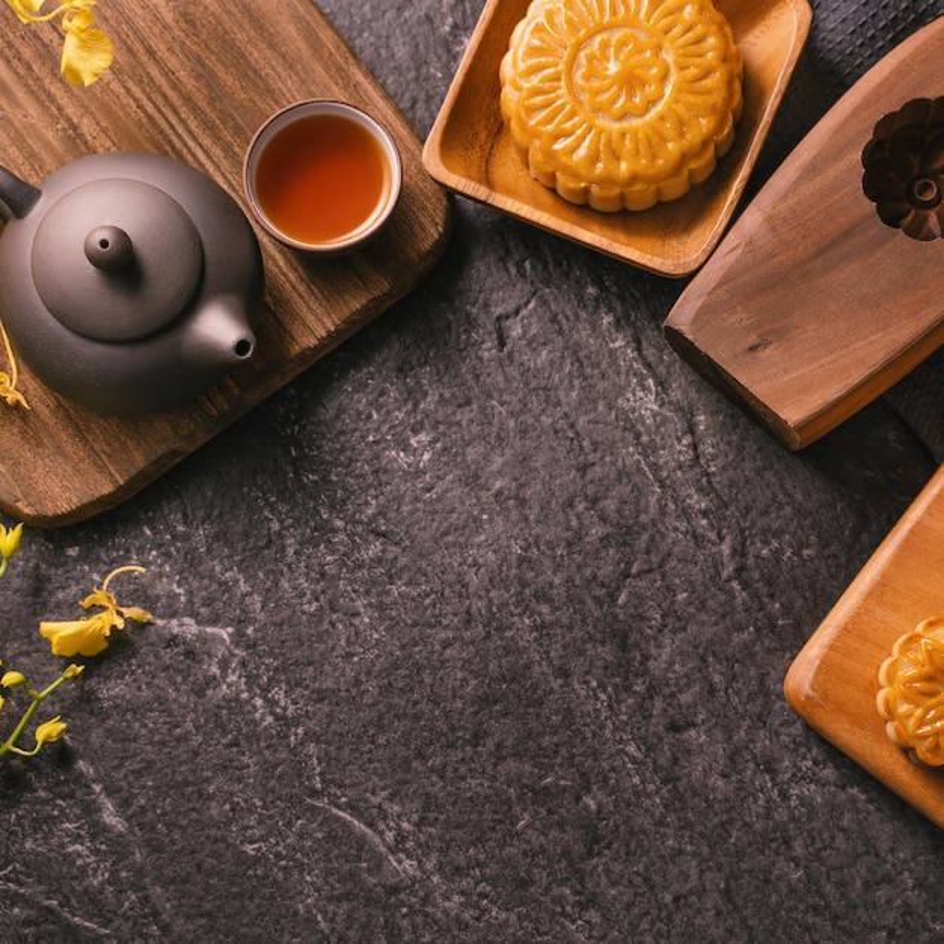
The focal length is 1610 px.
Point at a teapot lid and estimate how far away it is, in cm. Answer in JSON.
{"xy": [116, 260], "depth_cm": 49.1}
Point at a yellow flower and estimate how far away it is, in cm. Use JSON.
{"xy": [95, 623], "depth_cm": 57.4}
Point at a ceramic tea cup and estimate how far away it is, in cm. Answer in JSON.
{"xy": [321, 177], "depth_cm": 56.6}
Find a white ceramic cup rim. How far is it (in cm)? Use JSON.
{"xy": [358, 119], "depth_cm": 55.9}
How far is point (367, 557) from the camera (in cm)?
59.2
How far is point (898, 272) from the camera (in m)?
0.52
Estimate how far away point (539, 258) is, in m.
0.59
